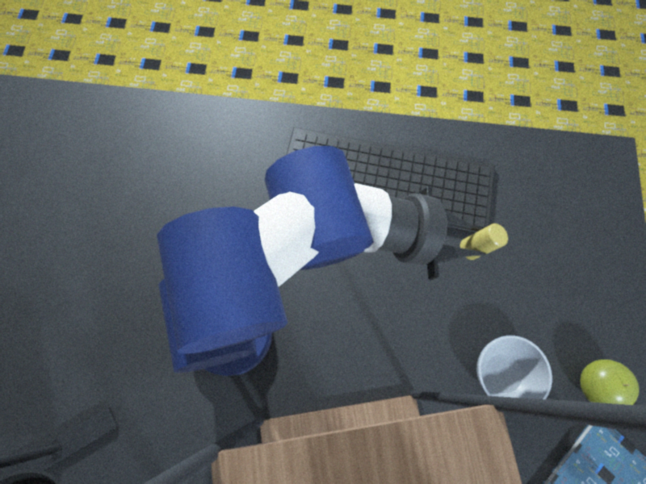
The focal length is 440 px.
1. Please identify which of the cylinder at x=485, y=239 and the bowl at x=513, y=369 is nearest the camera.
cylinder
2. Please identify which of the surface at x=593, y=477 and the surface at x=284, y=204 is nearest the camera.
surface at x=284, y=204
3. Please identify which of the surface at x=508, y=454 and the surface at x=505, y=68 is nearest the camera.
surface at x=508, y=454
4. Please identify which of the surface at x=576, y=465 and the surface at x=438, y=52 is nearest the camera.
surface at x=576, y=465
